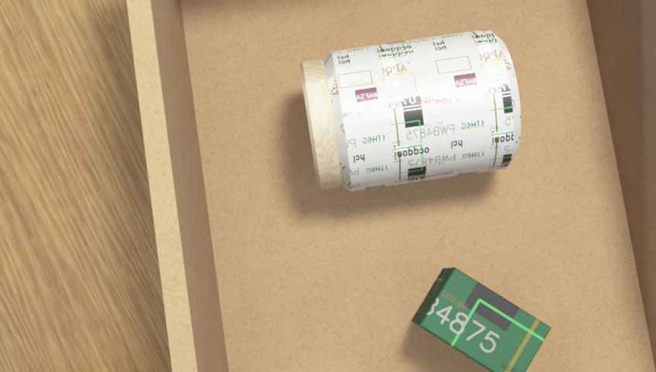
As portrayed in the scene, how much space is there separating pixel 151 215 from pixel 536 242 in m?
0.257

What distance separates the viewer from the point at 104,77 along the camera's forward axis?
22.07 inches

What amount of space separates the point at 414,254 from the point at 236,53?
0.593 feet

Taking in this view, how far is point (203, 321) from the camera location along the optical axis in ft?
1.510

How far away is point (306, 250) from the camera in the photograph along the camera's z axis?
0.543 meters

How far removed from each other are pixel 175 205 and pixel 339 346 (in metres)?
0.167

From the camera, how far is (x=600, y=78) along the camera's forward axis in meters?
0.555

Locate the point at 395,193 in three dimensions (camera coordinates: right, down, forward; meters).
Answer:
(0.045, 0.005, 0.547)

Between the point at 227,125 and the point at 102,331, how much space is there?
159 millimetres

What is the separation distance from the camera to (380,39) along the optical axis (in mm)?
558

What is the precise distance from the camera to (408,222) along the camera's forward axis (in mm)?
545

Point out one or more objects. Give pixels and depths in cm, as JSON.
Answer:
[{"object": "jar", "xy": [412, 111], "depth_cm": 46.6}]

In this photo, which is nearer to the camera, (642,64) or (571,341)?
(642,64)

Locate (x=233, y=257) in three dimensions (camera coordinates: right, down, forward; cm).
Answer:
(-6.3, 4.7, 54.2)

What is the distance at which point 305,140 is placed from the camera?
551 mm

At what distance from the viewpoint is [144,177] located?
55.3 cm

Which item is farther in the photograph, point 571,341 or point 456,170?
point 571,341
